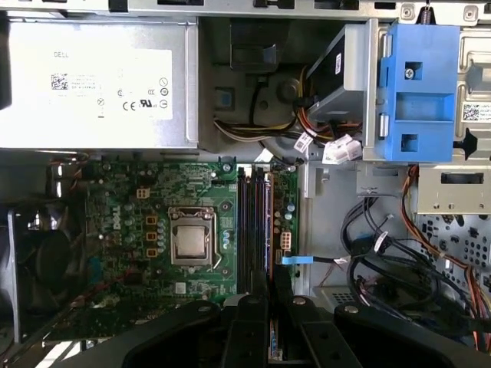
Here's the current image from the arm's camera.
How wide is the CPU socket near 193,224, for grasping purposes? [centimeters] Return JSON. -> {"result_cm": 4.9}
